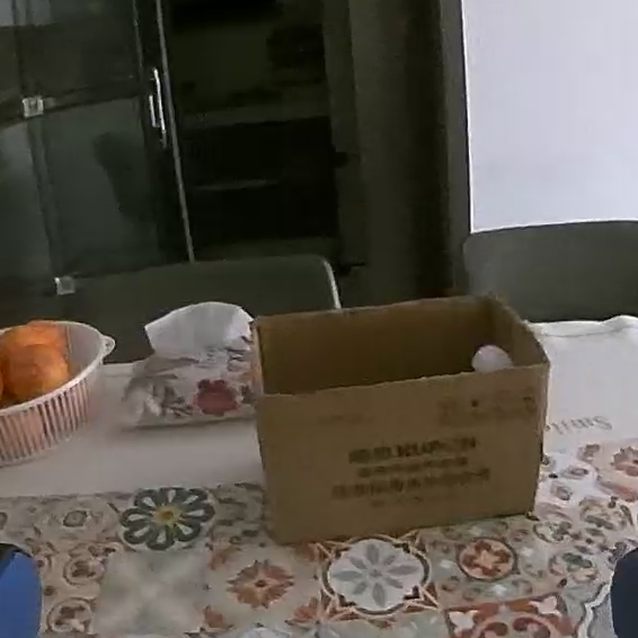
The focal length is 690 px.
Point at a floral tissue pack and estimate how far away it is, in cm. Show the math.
Position in the image: (193, 375)
Edges: (183, 307), (194, 421)
Size in the image = √((194 - 183)² + (421 - 307)²) = 115 px
Actual size ≈ 13.0 cm
Distance = focal length × actual size / size in the image = 690 × 13.0 / 115 = 78.0 cm
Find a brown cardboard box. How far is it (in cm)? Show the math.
Position in the image: (400, 442)
Edges: (257, 434), (546, 402)
Size in the image = √((546 - 257)² + (434 - 402)²) = 291 px
Actual size ≈ 23.0 cm
Distance = focal length × actual size / size in the image = 690 × 23.0 / 291 = 54.5 cm
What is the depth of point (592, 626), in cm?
46.2
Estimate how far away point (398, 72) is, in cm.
176.0
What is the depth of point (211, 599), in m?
0.53
